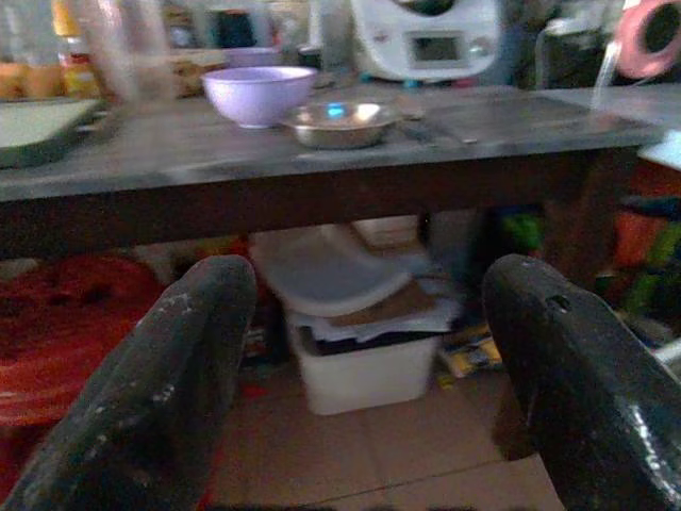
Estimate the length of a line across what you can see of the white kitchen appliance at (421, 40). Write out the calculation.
Real size ~ 28.0 cm
Edge pixels: (354, 40), (499, 40)
Size in the image = 499 - 354 = 145 px
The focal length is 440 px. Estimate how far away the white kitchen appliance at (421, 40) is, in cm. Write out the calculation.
Distance from the camera = focal length * real size / size in the image = 440 * 28.0 / 145 = 85.0 cm
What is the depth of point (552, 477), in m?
0.074
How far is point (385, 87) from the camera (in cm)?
80.1
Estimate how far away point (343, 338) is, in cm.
86.0
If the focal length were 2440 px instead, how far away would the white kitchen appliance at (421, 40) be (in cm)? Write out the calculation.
Distance from the camera = focal length * real size / size in the image = 2440 * 28.0 / 145 = 471.2 cm
